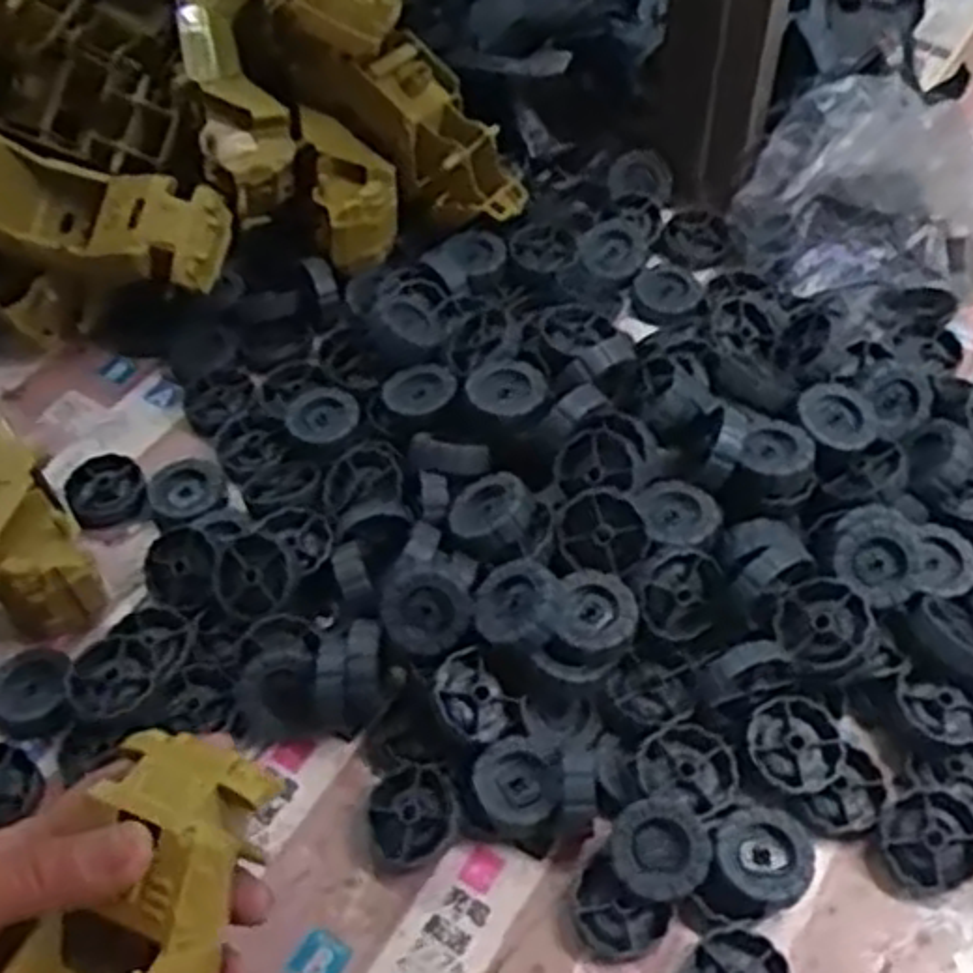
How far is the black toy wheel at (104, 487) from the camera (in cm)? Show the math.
Edges: (62, 492), (146, 492)
Real size: about 4.3 cm
Size in pixels = 146 - 62 = 84 px
Focal length: about 1170 px
Distance from the camera = focal length * real size / size in pixels = 1170 * 4.3 / 84 = 59.9 cm
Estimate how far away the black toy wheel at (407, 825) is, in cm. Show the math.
Edges: (412, 764), (412, 871)
Real size: about 4.3 cm
Size in pixels = 871 - 764 = 107 px
Distance from the camera = focal length * real size / size in pixels = 1170 * 4.3 / 107 = 47.0 cm
